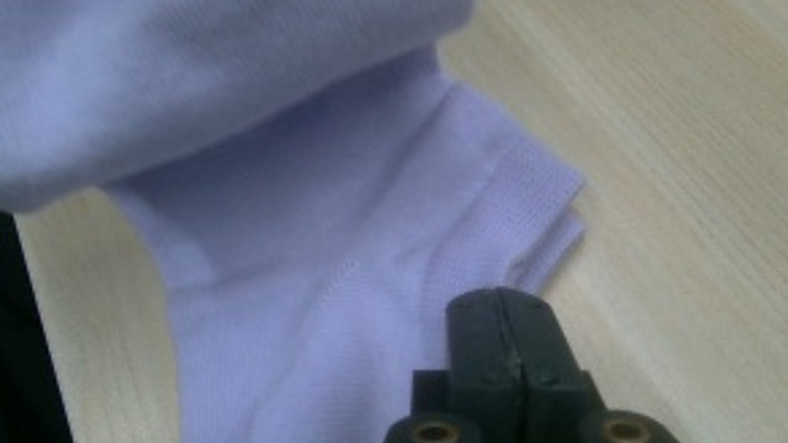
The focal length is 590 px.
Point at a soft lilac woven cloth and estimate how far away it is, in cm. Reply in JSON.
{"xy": [333, 193], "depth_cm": 13.8}
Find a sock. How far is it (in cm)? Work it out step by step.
Pixel: (379, 206)
Edge pixels: (180, 365), (577, 188)
Size in the image = √((577 - 180)² + (365 - 188)²) = 435 px
Physical size ≈ 9.7 cm
Distance = focal length · physical size / size in the image = 590 · 9.7 / 435 = 13.2 cm
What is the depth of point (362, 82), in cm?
14.0
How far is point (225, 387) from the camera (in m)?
0.12
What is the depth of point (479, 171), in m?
0.14
